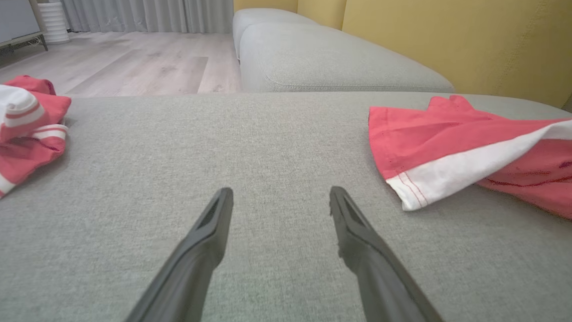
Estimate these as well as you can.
**How far is point column 476, row 52 from me, looking through this camera? No need to be exact.**
0.67 m.

**Which of point column 325, row 209 and point column 237, row 33 is at the greater distance from the camera?**
Point column 237, row 33.

**Give the depth of point column 466, row 297 relative to the camera. No need to be exact.**
0.14 m.

**Would point column 547, row 53 be farther from the viewpoint than point column 428, row 45?**
No.

**i need the depth for point column 104, row 67
No need to be exact.**
1.74 m.

